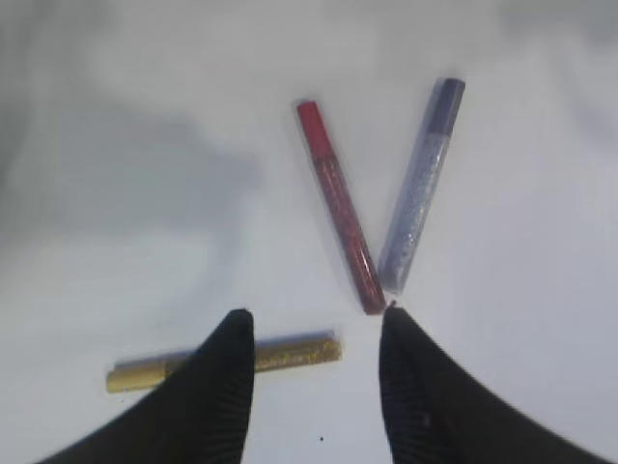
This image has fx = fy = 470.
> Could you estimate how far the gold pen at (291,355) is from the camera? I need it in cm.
Its depth is about 26.6cm.
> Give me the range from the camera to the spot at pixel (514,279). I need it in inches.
That's 11.3in.
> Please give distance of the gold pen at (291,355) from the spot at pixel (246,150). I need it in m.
0.118m or so.
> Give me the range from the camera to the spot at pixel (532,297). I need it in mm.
Depth: 287mm.
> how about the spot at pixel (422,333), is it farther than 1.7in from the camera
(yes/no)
yes
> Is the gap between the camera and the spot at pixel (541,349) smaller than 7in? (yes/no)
no
